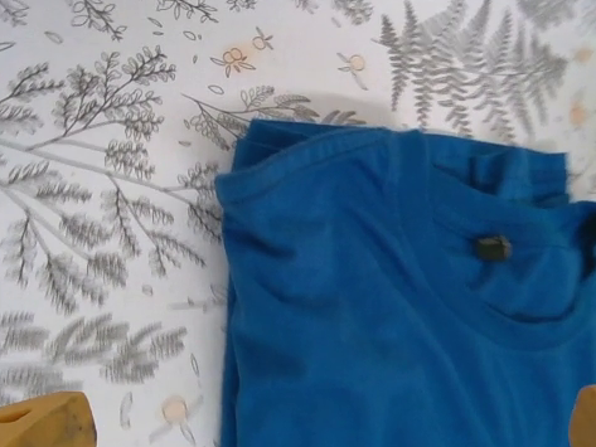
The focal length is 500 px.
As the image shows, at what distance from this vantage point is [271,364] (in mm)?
190

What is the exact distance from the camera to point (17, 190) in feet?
0.575

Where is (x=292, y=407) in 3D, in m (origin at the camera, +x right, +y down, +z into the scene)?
(-0.002, 0.073, 0.196)

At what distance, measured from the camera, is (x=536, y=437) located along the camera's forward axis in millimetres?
275

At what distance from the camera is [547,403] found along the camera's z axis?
271 millimetres

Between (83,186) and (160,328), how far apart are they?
2.39 inches

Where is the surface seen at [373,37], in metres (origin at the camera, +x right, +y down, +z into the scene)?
(0.038, -0.094, 0.250)

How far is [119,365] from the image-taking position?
0.618 feet

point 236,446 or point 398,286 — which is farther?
point 398,286

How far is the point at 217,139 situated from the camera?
8.26 inches

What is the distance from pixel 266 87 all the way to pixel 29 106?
0.093 meters

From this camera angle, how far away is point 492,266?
10.12 inches

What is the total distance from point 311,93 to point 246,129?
0.038 metres

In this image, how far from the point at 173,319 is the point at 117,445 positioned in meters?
0.050

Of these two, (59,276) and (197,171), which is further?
(197,171)

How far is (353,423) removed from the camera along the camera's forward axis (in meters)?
0.206

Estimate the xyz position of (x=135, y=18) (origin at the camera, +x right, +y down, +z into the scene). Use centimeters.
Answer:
(-6.3, -8.0, 19.6)

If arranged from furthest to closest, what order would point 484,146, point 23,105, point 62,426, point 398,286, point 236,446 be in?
point 484,146 > point 398,286 > point 236,446 > point 23,105 > point 62,426

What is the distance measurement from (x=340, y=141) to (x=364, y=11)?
84 mm

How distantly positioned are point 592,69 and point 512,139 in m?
0.106

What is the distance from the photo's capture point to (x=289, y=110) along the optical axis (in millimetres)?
226

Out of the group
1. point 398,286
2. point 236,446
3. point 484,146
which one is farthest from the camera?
point 484,146

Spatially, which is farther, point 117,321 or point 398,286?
point 398,286
